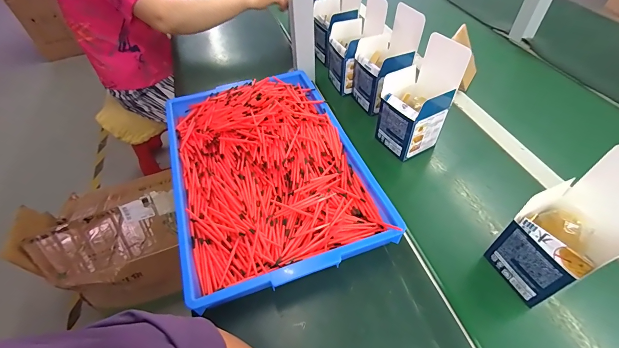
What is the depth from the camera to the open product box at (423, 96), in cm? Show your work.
Opposite edges: (441, 34), (393, 153)
Actual size across the view ≈ 21.7 cm
Size in the image = sqrt((441 - 393)^2 + (153 - 34)^2) = 128 px
Focal length ≈ 310 px
Depth = focal length * actual size / size in the image = 310 * 21.7 / 128 = 52.6 cm
